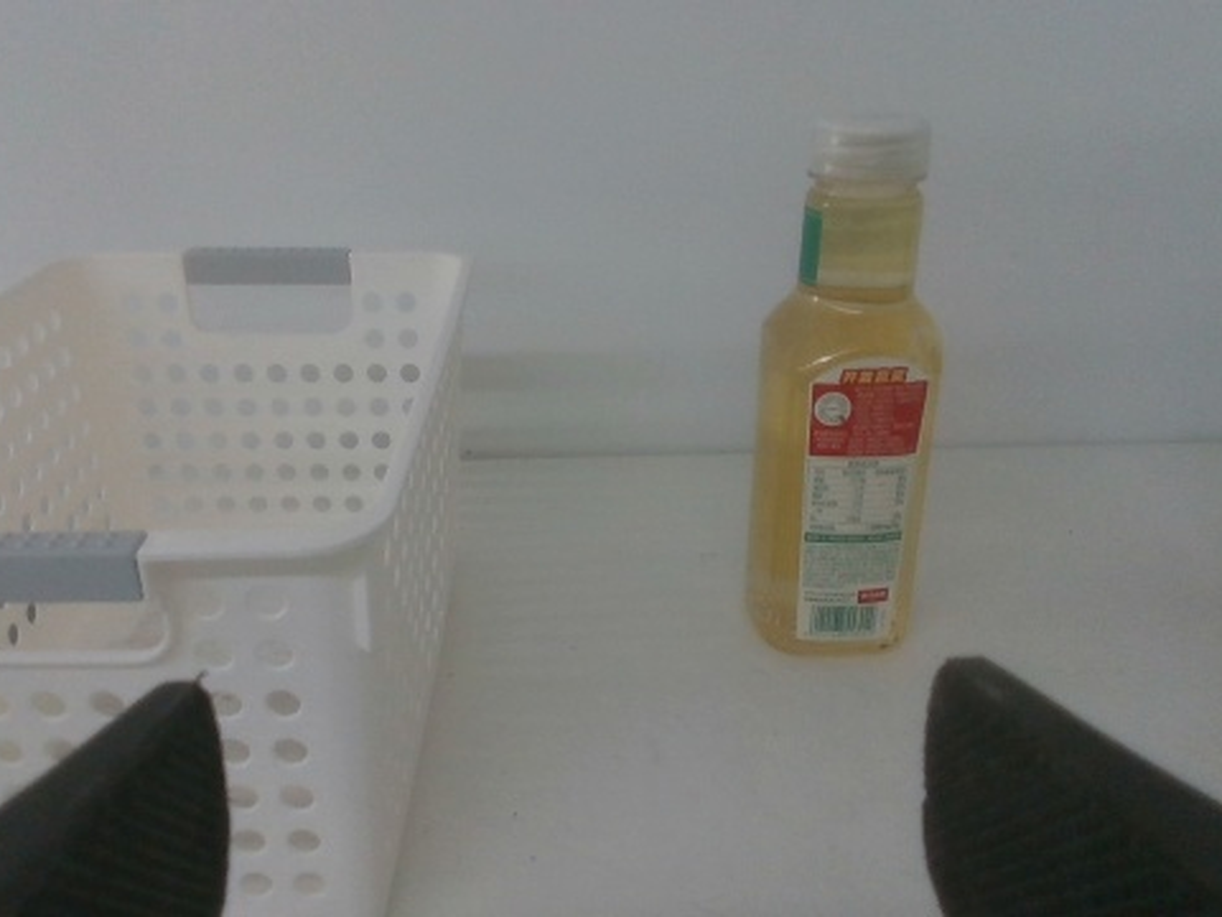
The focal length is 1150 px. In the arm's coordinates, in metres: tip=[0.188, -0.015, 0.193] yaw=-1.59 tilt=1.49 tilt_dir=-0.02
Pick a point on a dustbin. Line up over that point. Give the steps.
Dustbin: at (286, 406)
Going straight down, the gripper lands: below the picture
Offset right in the picture ≈ -0.114 m
Offset up in the picture ≈ 0.386 m
Picture right, in the arm's axes = (cos(yaw), sin(yaw)) = (cos(-1.59), sin(-1.59)) = (-0.019, -1.000)
Picture up, in the arm's axes = (-sin(yaw), cos(yaw)) = (1.000, -0.019)
Move = offset right × picture right + offset up × picture up = -0.114 × (-0.019, -1.000) + 0.386 × (1.000, -0.019) = (0.388, 0.107) m
Target = tip + move = (0.188, -0.015) + (0.388, 0.107) = (0.576, 0.092) m
Distance to move = √(0.388² + 0.107²) = 0.402 m
Lined up already (within 0.02 m)? 0.402 ≥ 0.02, so no
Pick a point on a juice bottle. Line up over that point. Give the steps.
Juice bottle: at (841, 406)
Going straight down, the gripper lands: below the picture
Offset right in the picture ≈ 0.106 m
Offset up in the picture ≈ 0.282 m
Picture right, in the arm's axes = (cos(yaw), sin(yaw)) = (cos(-1.59), sin(-1.59)) = (-0.019, -1.000)
Picture up, in the arm's axes = (-sin(yaw), cos(yaw)) = (1.000, -0.019)
Move = offset right × picture right + offset up × picture up = 0.106 × (-0.019, -1.000) + 0.282 × (1.000, -0.019) = (0.280, -0.111) m
Target = tip + move = (0.188, -0.015) + (0.280, -0.111) = (0.468, -0.126) m
Distance to move = √(0.280² + (-0.111)²) = 0.301 m
Lined up already (within 0.02 m)? 0.301 ≥ 0.02, so no
